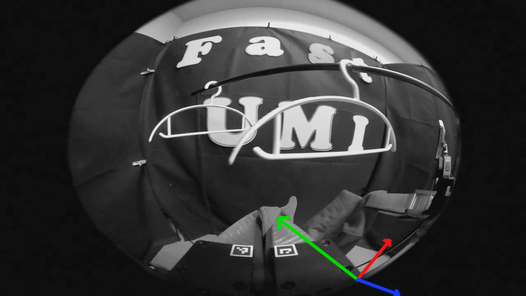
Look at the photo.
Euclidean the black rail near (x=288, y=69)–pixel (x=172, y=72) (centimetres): 83.2
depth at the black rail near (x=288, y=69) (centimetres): 20.3
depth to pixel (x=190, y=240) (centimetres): 90.9
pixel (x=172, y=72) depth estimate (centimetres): 55.0
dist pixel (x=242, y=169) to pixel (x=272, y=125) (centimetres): 30.6
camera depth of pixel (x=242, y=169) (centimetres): 69.9
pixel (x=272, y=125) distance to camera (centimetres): 64.9
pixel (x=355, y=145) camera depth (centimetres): 70.3
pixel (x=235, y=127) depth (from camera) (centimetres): 65.7
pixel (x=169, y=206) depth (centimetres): 78.5
